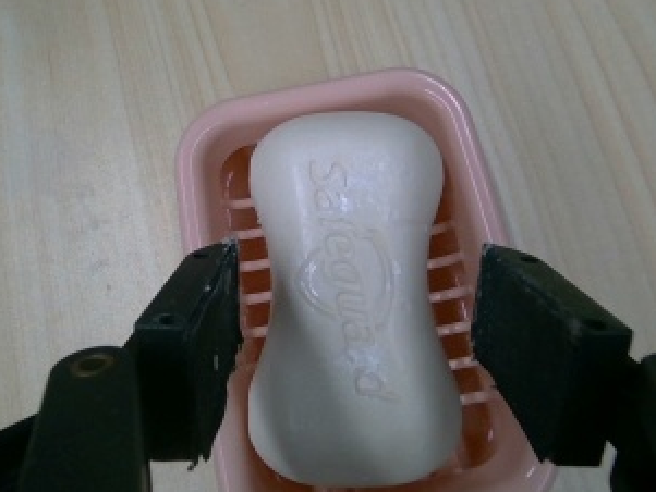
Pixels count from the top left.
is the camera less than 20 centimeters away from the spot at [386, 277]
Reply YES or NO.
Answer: YES
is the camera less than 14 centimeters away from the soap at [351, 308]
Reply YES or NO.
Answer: YES
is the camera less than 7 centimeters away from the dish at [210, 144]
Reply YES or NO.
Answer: NO
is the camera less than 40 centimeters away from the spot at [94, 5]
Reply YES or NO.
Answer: YES
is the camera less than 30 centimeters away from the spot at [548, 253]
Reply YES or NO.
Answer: YES
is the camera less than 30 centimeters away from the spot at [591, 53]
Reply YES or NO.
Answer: YES
